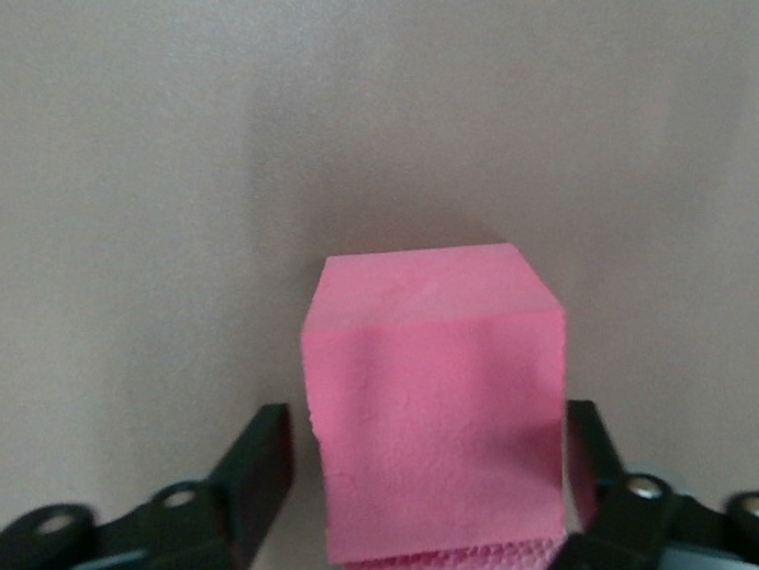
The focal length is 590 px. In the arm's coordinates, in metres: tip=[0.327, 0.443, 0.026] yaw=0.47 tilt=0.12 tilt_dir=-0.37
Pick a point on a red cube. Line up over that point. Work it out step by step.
Red cube: pixel (435, 413)
Going straight down, the gripper lands at: (428, 422)
Offset right in the image ≈ 0.001 m
Offset up in the image ≈ 0.022 m
Image right, in the arm's axes = (cos(yaw), sin(yaw)) = (cos(0.47), sin(0.47)) = (0.892, 0.453)
Image up, in the arm's axes = (-sin(yaw), cos(yaw)) = (-0.453, 0.892)
Move = offset right × image right + offset up × image up = 0.001 × (0.892, 0.453) + 0.022 × (-0.453, 0.892) = (-0.009, 0.020) m
Goal = tip + move = (0.327, 0.443) + (-0.009, 0.020) = (0.318, 0.463) m
Distance to move = √((-0.009)² + 0.020²) = 0.022 m
Lined up already (within 0.02 m)? 0.022 ≥ 0.02, so no
